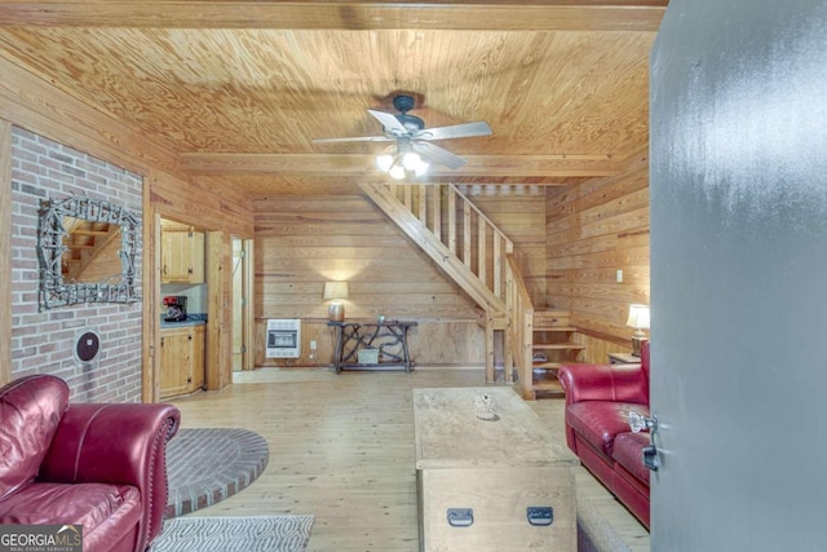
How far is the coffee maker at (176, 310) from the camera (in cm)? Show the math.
Edges: (174, 295), (174, 322)
Real span ~ 33.9 cm
Span in pixels = 322 - 295 = 27 px
Focal length ~ 380 px
Depth = focal length * real span / span in pixels = 380 * 33.9 / 27 = 477.1 cm
